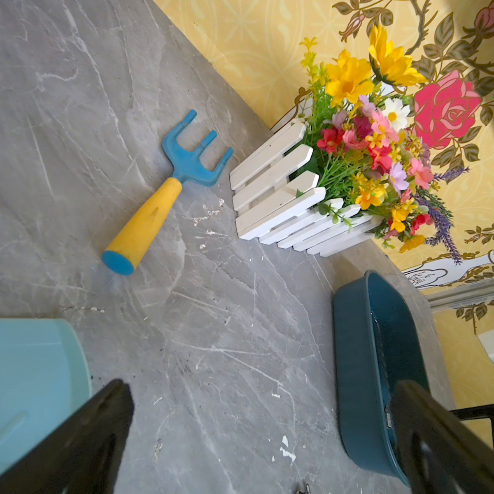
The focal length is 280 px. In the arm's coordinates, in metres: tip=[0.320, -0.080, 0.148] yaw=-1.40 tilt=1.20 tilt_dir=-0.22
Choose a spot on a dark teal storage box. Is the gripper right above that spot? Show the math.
Dark teal storage box: at (369, 321)
Where the gripper would land: (107, 411)
Gap right in the image ≈ 0.274 m
Gap up in the image ≈ 0.100 m
Image right, in the arm's axes = (cos(yaw), sin(yaw)) = (cos(-1.40), sin(-1.40)) = (0.170, -0.985)
Image up, in the arm's axes = (-sin(yaw), cos(yaw)) = (0.985, 0.170)
Move = gap right * image right + gap up * image up = 0.274 * (0.170, -0.985) + 0.100 * (0.985, 0.170) = (0.145, -0.253) m
Target = tip + move = (0.320, -0.080) + (0.145, -0.253) = (0.465, -0.333) m
Length of the move = sqrt(0.145^2 + (-0.253)^2) = 0.292 m
Lined up (within 0.02 m)? 0.292 >= 0.02, so no
